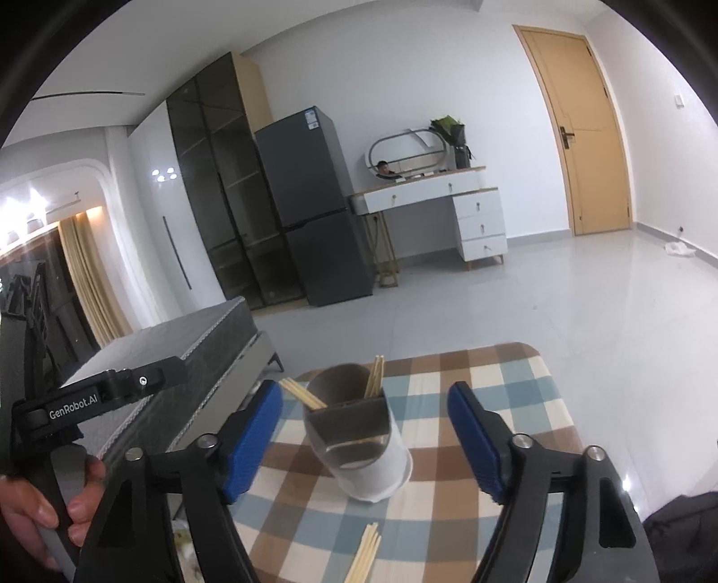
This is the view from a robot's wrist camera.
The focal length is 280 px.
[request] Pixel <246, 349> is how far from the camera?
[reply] 3.7 feet
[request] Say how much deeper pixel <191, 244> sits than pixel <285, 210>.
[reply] 1.0 feet
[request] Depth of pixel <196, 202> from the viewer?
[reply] 6.1 feet
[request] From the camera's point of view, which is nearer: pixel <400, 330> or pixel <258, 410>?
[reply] pixel <258, 410>
